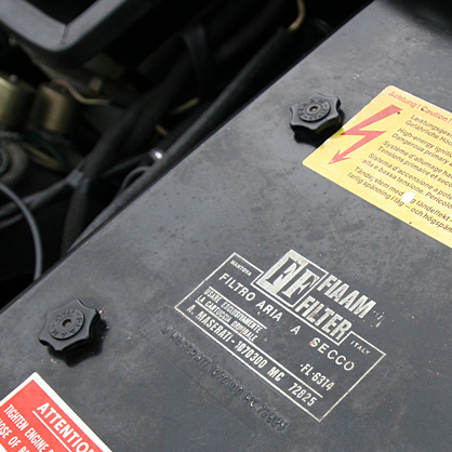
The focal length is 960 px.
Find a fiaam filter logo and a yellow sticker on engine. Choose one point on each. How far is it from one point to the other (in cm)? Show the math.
Fiaam filter logo: pixel (315, 294), depth: about 50.2 cm
Yellow sticker on engine: pixel (444, 174), depth: about 52.6 cm
Offset in the image plane: about 9.7 cm
Depth offset = 52.6 - 50.2 = 2.4 cm
Total distance = sqrt(offset in the image plane^2 + depth offset^2) = sqrt(9.7^2 + 2.4^2) = 10.0 cm
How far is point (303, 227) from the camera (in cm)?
52.7
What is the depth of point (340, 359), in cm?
47.9
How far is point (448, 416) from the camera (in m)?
0.454
